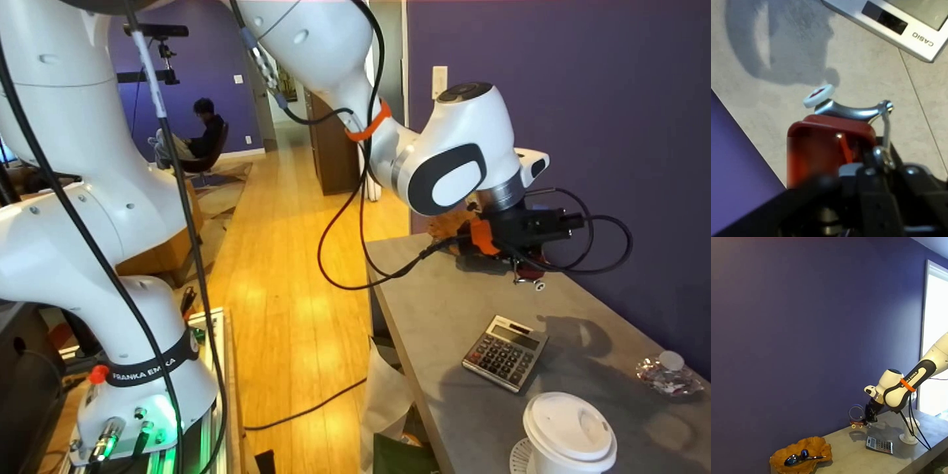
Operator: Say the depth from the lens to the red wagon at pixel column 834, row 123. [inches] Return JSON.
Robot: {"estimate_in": 6.0}
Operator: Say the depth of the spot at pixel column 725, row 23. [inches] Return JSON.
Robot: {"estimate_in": 12.3}
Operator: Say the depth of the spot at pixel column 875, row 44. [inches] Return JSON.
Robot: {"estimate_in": 11.1}
